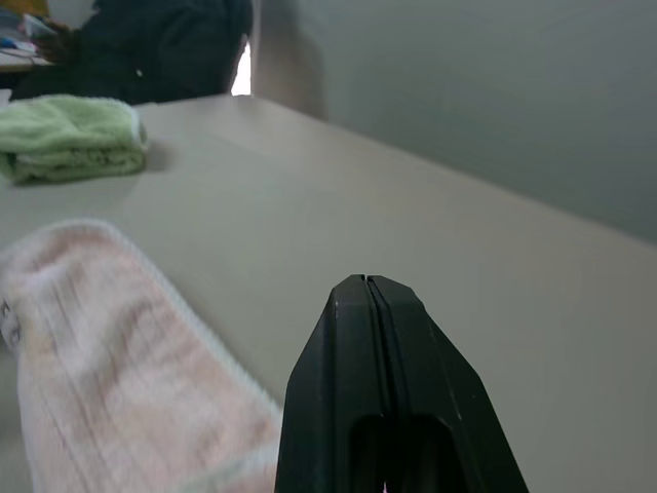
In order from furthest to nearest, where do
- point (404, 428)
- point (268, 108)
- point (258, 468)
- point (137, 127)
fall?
1. point (268, 108)
2. point (137, 127)
3. point (258, 468)
4. point (404, 428)

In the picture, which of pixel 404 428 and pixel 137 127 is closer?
pixel 404 428

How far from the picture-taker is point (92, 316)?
0.813 feet

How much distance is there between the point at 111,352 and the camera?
0.749 feet

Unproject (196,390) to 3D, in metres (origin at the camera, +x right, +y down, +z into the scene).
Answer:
(-0.067, 0.076, 0.212)

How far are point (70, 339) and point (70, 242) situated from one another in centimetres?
9.7

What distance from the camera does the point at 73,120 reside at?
1.507ft

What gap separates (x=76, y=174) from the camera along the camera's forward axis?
0.43 m

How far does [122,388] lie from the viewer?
21.1 centimetres

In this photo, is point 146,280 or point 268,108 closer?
point 146,280

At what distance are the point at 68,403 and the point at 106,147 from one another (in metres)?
0.33

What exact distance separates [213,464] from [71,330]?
0.409 ft

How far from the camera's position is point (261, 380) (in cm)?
22.0

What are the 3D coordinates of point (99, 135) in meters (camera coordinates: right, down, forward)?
(-0.248, -0.122, 0.443)

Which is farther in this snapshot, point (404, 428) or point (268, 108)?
point (268, 108)

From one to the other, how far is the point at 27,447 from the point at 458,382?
0.21 metres

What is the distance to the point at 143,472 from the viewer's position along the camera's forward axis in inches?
7.03

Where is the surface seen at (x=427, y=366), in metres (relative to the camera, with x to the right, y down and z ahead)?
(0.017, 0.020, 0.066)

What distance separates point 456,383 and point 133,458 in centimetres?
17.7

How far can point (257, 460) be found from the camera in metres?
0.18

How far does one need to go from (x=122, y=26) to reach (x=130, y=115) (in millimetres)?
507

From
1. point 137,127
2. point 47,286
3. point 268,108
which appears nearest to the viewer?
point 47,286

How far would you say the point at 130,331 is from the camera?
0.790ft
